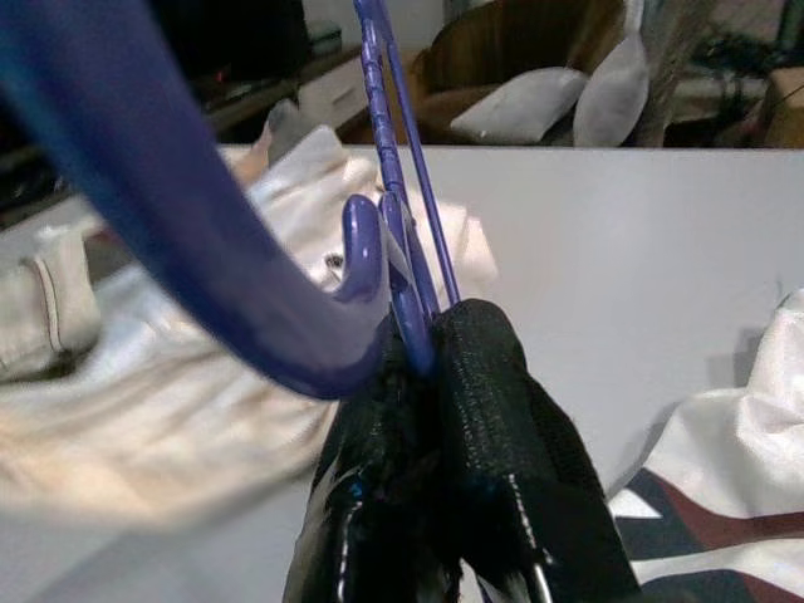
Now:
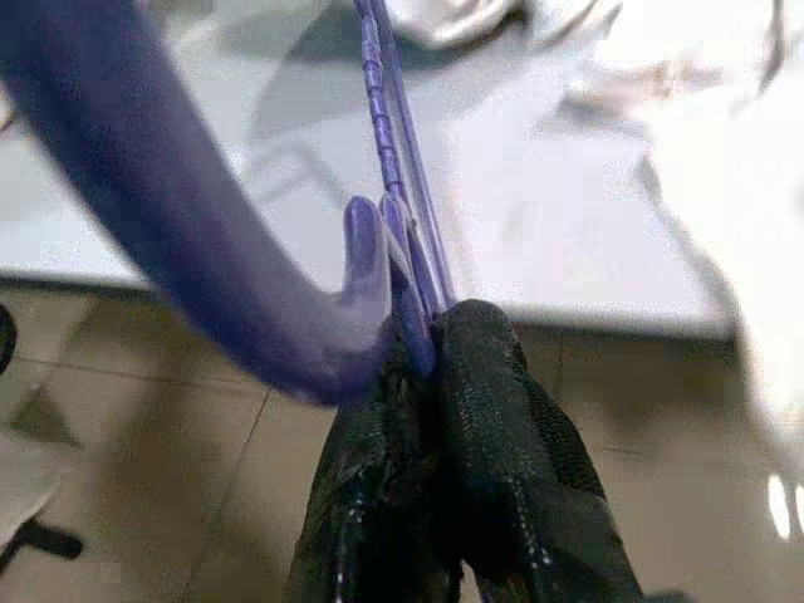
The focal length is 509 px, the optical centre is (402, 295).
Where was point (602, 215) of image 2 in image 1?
out of view
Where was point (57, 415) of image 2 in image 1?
out of view
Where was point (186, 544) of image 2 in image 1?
out of view
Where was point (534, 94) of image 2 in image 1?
out of view
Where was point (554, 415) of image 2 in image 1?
on the gripper
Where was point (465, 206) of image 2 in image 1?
out of view
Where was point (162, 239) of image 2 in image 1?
on the gripper
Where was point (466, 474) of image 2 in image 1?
on the gripper
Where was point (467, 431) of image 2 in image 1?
on the gripper
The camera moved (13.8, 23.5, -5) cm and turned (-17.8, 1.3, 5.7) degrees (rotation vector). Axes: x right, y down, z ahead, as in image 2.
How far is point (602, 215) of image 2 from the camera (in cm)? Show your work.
Match in image 1: out of view, so can't triangulate
Depth by eye ≈ 20.5 cm
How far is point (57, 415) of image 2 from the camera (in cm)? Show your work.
Match in image 1: out of view, so can't triangulate
Depth by eye ≈ 86.7 cm
